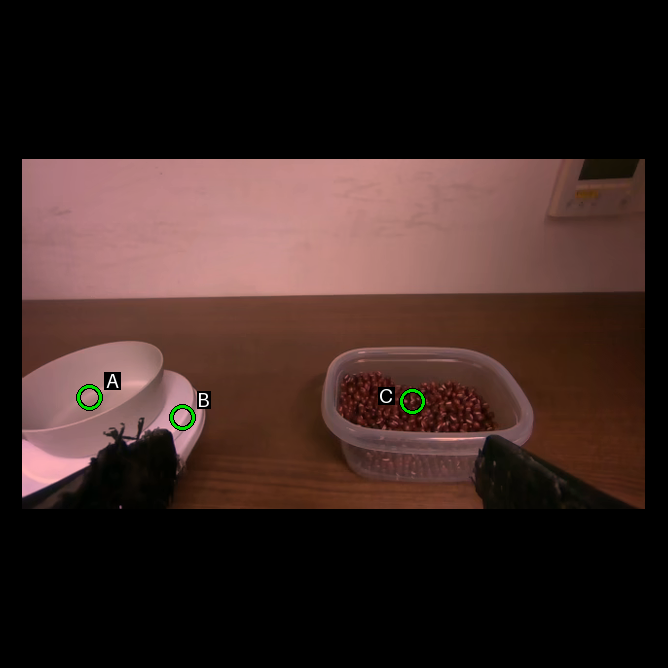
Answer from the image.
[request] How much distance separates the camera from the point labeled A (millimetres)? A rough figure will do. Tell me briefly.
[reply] About 312 mm from the camera.
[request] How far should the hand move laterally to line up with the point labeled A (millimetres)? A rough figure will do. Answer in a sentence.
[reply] I'd say 242 mm to the left.
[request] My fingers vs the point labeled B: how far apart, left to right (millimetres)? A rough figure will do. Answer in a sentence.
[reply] I'd say 141 mm to the left.
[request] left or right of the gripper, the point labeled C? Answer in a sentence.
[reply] The answer is right.
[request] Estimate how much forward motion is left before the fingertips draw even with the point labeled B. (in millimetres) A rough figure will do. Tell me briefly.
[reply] 163 mm from the fingertips.
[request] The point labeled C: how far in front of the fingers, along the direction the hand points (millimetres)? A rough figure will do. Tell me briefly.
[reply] Roughly 164 mm.
